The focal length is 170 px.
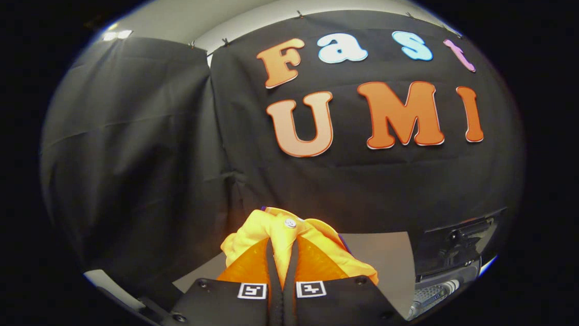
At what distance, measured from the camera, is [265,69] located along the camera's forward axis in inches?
29.25

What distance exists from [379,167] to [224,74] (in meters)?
0.967

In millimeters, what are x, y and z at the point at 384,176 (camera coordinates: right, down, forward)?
(401, 61, 615)

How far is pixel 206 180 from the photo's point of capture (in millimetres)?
750

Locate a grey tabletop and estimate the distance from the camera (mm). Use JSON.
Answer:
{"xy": [386, 261], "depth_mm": 224}

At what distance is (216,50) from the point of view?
0.736 metres

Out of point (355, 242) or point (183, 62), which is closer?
point (355, 242)

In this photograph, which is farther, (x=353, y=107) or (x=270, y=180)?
(x=270, y=180)

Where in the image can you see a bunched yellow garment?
(277,235)

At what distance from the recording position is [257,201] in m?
0.912

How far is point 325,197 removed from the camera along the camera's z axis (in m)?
0.749

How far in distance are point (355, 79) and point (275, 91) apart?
1.276 feet

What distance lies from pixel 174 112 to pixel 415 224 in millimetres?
1278

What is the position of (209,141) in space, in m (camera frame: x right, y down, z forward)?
(-0.408, -0.130, 0.768)

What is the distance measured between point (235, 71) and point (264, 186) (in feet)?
2.554

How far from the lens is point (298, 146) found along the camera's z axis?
29.83 inches

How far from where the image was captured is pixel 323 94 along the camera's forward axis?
0.661 meters

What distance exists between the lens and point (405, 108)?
518 millimetres

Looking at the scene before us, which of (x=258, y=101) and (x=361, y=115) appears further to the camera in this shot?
(x=258, y=101)
